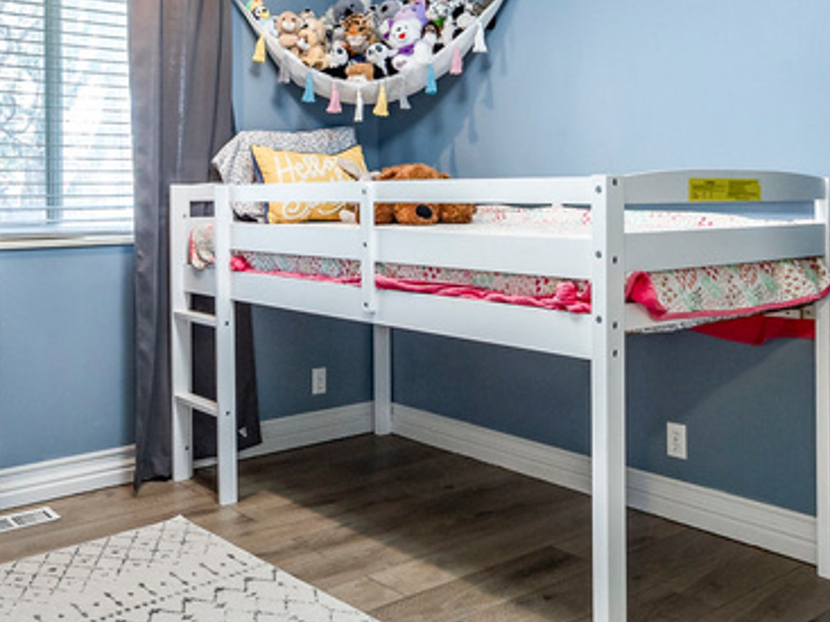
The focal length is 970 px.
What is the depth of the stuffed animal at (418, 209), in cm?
303.5
